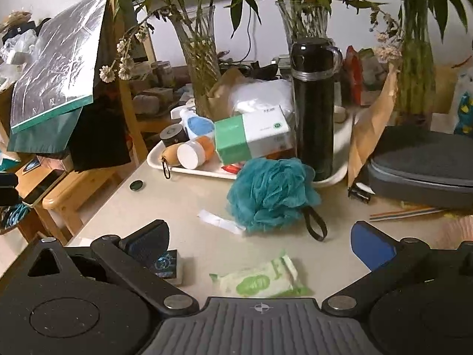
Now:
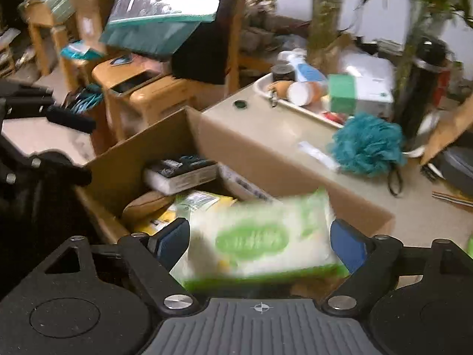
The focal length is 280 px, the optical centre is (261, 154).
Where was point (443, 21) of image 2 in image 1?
[323, 13]
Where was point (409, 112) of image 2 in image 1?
[310, 135]
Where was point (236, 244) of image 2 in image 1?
out of view
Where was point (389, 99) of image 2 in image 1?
[284, 128]
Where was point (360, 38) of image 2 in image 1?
[256, 64]
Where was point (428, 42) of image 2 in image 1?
[302, 47]
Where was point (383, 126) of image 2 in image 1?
[278, 169]
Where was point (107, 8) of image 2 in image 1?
[7, 114]
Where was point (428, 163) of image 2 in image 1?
[355, 183]
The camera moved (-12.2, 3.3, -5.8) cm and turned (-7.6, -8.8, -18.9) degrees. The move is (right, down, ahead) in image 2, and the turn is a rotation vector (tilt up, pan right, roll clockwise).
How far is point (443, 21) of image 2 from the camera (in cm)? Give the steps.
Match in image 1: (323, 13)
Lens distortion: too large to triangulate
Depth ~ 44.5 cm
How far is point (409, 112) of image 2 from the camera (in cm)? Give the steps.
Match in image 1: (310, 135)
Lens distortion: too large to triangulate
Depth ~ 47.4 cm
